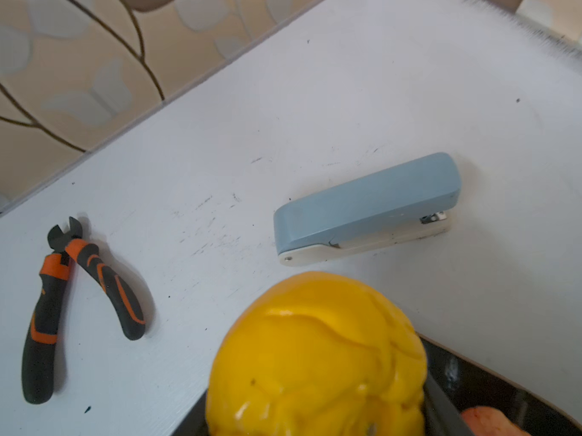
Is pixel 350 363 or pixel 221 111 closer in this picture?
pixel 350 363

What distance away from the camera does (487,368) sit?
19.4 centimetres

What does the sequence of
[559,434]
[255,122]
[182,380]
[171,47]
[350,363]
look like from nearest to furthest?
[350,363]
[559,434]
[182,380]
[255,122]
[171,47]

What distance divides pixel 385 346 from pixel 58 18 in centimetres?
43.6

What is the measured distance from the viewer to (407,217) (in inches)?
8.10

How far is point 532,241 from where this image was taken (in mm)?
219

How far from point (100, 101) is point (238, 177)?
239mm

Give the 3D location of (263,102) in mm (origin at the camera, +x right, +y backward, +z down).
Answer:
(-29, -346, -128)

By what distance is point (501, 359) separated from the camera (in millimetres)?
194

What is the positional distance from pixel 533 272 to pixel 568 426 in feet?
0.324

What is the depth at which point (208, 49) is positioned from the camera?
1.427 ft

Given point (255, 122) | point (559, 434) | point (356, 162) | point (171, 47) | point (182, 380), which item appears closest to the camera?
point (559, 434)

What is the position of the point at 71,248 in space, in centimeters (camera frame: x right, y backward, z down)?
(-20.5, -29.7, 2.7)

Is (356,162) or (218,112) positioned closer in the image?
(356,162)

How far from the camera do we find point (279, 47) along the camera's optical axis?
1.244 feet

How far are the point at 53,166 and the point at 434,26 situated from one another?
53.0cm

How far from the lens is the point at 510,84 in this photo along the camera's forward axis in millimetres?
282

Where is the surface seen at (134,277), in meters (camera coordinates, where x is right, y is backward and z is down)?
(-0.146, -0.291, 0.053)

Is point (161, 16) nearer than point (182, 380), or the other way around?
point (182, 380)

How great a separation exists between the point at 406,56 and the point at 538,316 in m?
0.285

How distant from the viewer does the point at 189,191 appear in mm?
317

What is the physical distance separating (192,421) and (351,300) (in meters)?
0.047

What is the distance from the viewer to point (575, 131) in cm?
24.6
